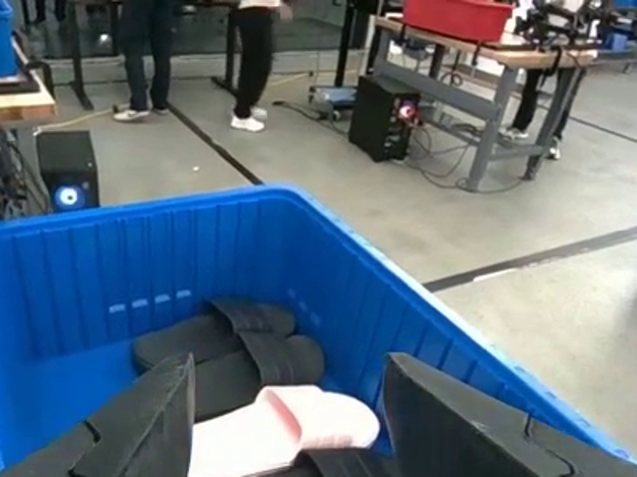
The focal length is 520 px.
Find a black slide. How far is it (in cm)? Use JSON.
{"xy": [199, 336], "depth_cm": 72.4}
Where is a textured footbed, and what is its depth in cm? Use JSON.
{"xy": [231, 383], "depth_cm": 65.5}
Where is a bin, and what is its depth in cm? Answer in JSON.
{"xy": [74, 279], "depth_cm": 66.2}
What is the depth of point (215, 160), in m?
3.562
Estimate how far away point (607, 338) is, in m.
2.220
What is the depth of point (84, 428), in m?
0.070
